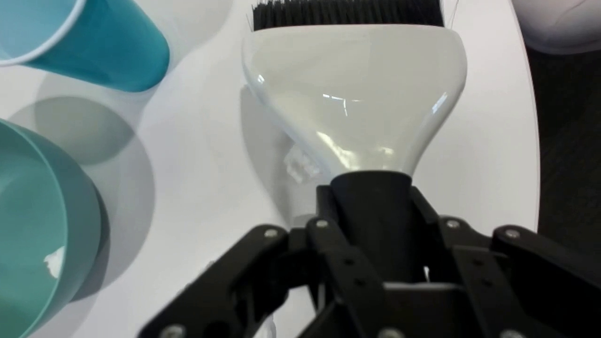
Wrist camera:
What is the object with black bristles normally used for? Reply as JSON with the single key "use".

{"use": "sweeping up dust and crumbs"}

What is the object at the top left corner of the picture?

It is a blue cup.

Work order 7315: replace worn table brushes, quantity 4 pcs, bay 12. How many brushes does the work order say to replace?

The work order says to replace 4 pcs.

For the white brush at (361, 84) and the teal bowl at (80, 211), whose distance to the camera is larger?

teal bowl

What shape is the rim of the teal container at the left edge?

The rim is round.

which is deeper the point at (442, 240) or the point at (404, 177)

point at (404, 177)

